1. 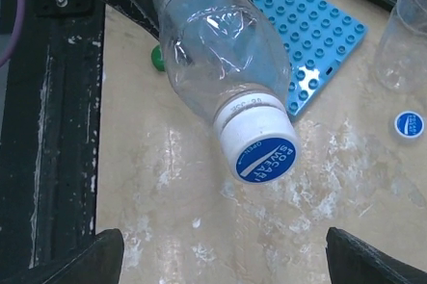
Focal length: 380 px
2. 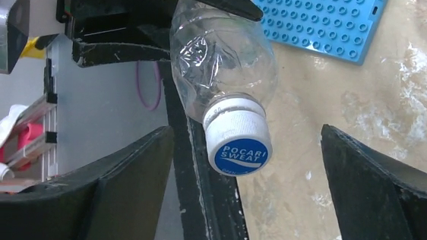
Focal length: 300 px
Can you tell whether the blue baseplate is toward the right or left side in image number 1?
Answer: Right.
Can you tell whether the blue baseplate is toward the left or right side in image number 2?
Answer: Right.
